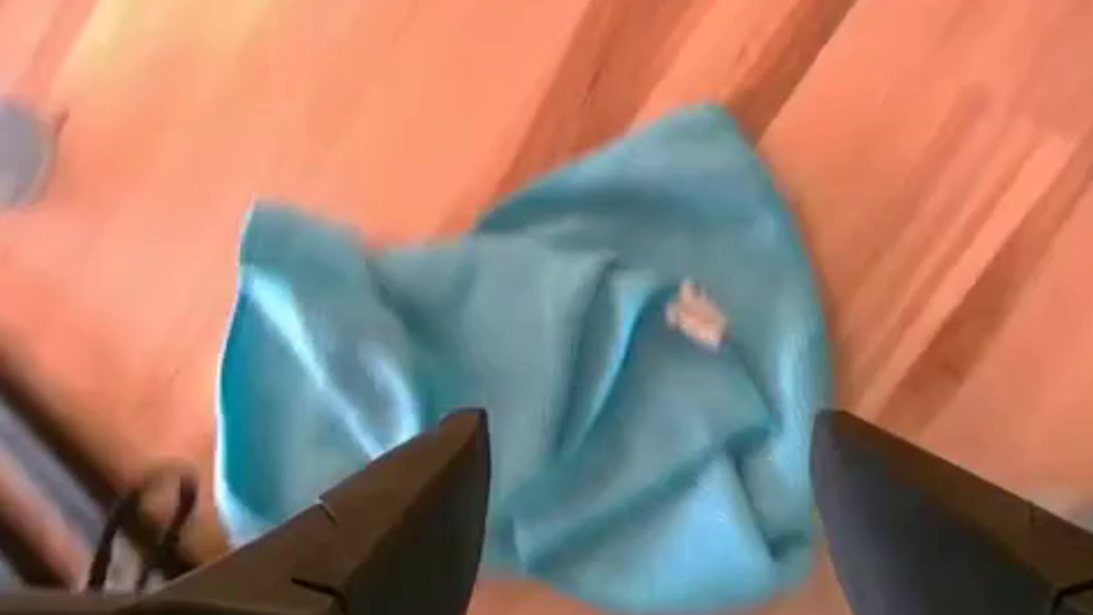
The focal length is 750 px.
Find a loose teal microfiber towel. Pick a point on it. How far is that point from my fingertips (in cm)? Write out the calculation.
Where the fingertips would meet: at (661, 449), depth ≈ 11.0 cm
Loose teal microfiber towel: at (539, 396), depth ≈ 26.7 cm
Ahead = object depth - fingertip depth = 26.7 - 11.0 = 15.7 cm
Right of the fingertips ≈ -2.9 cm
Down from the fingertips ≈ 0.9 cm
Distance = √(ahead² + right² + down²) = √(15.7² + (-2.9)² + 0.9²) = 16.0 cm
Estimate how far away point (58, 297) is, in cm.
36.2
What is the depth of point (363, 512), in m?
0.072
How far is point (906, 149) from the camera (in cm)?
25.7
